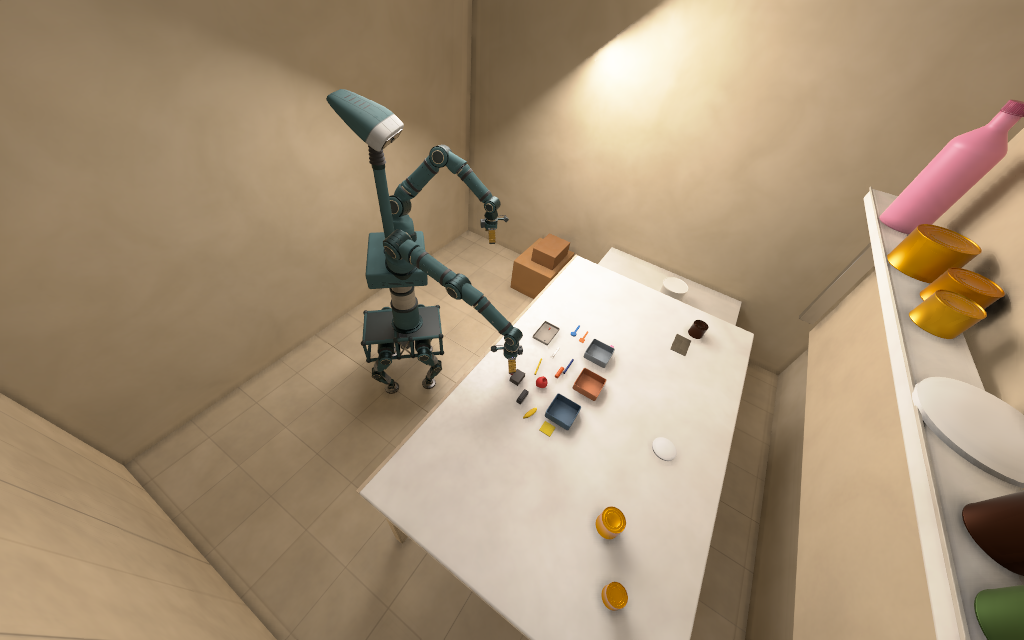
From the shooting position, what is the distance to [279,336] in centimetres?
256.7

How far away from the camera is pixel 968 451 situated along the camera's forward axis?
2.618ft

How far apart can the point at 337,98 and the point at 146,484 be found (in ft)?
7.576

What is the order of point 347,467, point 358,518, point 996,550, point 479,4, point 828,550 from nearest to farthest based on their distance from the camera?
point 996,550
point 828,550
point 358,518
point 347,467
point 479,4

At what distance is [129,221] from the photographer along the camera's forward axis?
1.612 meters

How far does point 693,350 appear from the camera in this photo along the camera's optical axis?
211.2 centimetres

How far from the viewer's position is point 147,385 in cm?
198.2

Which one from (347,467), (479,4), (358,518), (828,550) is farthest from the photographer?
(479,4)

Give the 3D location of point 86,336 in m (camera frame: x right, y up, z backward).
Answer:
(-1.952, -0.076, -1.668)

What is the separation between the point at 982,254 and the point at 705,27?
1.723 metres

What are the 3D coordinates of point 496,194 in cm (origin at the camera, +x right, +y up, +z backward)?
(-15.1, 122.5, -355.0)

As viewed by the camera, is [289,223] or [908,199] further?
[289,223]

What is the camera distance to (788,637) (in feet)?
5.161

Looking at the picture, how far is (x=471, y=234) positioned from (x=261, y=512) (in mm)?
2977

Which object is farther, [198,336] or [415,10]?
[415,10]

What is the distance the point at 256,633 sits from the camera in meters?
1.515

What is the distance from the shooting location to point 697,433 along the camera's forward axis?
1741 mm

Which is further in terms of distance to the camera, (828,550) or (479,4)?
(479,4)

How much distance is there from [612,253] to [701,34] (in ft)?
4.944

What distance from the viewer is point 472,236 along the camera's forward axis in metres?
3.973

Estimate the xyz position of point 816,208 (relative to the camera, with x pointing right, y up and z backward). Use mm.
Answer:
(1895, 694, -2263)

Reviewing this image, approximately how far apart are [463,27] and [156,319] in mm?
2746

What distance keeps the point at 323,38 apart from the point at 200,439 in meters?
2.413
